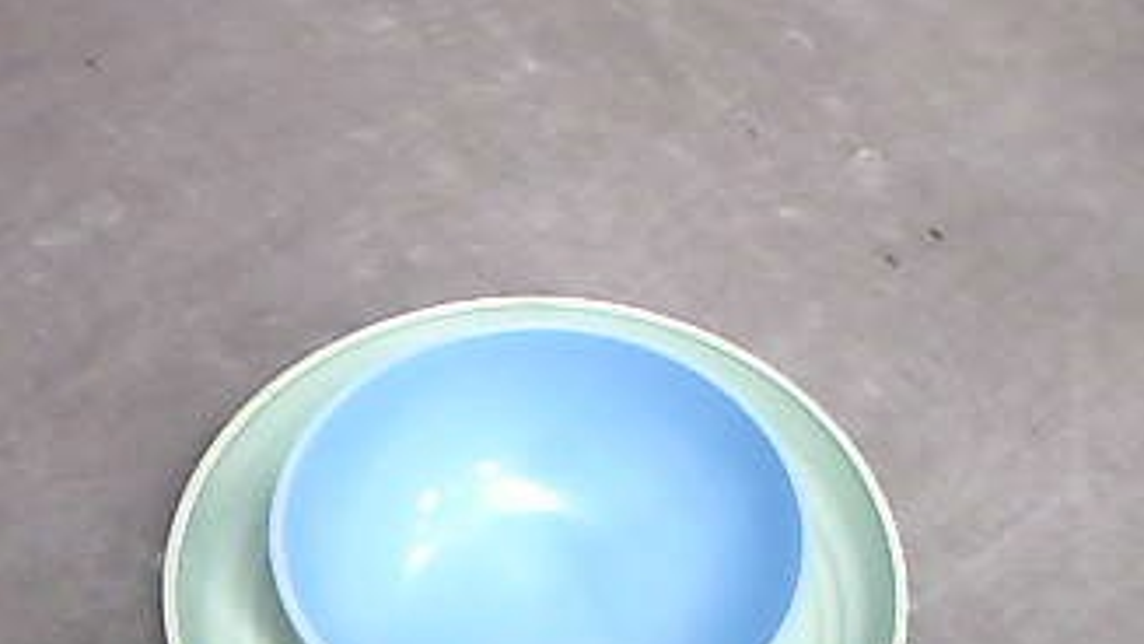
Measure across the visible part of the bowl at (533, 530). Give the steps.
Physical size ≈ 14.3 cm
Edge pixels: (271, 554), (802, 554)
Apparent size = 802 - 271 = 531 px
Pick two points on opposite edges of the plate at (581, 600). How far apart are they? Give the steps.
Physical size ≈ 20.7 cm
Edge pixels: (166, 600), (907, 600)
Apparent size = 907 - 166 = 741 px
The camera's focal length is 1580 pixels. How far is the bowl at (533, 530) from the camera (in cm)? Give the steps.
Depth = focal length × physical size / apparent size = 1580 × 14.3 / 531 = 42.5 cm
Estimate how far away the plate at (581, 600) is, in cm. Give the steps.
Depth = focal length × physical size / apparent size = 1580 × 20.7 / 741 = 44.1 cm
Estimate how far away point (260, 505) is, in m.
0.46
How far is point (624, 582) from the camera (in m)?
0.46
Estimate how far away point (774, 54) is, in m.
0.64
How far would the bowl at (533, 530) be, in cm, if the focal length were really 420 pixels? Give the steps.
Depth = focal length × physical size / apparent size = 420 × 14.3 / 531 = 11.3 cm
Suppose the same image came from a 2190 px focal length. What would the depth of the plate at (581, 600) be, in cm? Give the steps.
Depth = focal length × physical size / apparent size = 2190 × 20.7 / 741 = 61.2 cm
